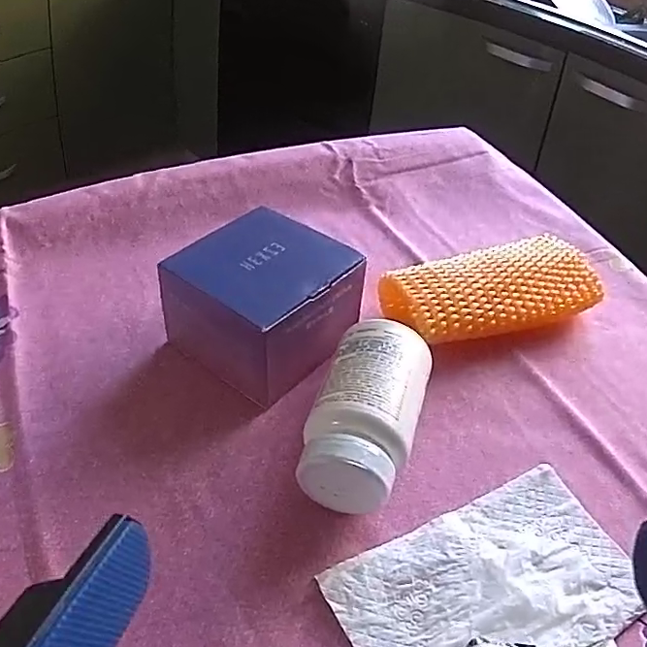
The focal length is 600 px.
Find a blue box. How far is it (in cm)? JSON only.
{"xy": [259, 302], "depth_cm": 26.8}
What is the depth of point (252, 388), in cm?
28.8
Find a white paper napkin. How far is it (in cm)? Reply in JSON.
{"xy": [518, 564], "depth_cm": 24.5}
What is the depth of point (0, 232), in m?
0.334
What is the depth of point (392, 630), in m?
0.220
